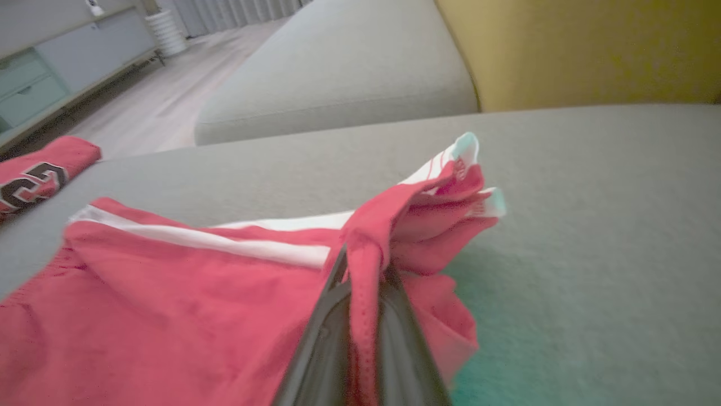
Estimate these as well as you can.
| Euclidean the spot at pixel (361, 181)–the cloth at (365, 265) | 0.17 m. |
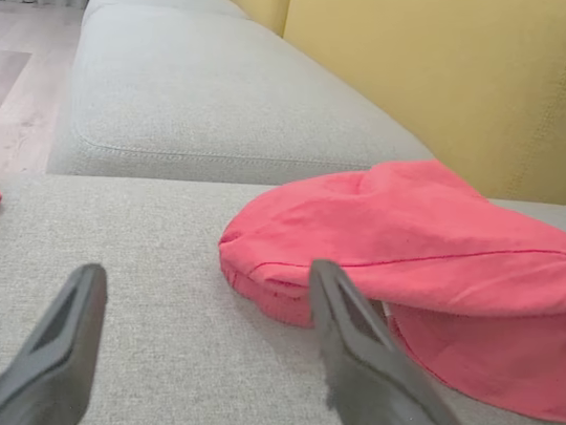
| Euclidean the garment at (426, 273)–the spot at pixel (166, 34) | 1.00 m. |
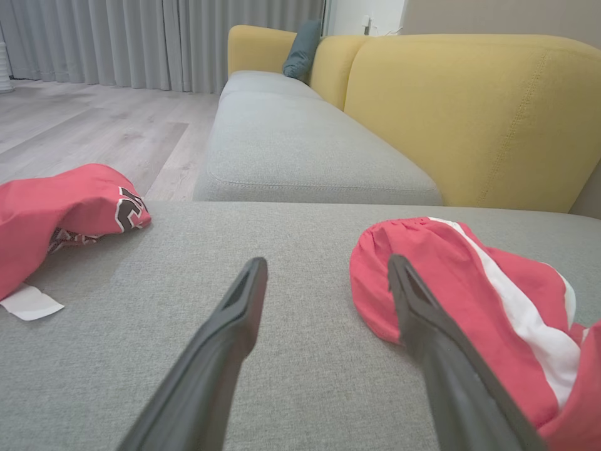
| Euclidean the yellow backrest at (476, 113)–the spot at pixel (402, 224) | 0.58 m. |
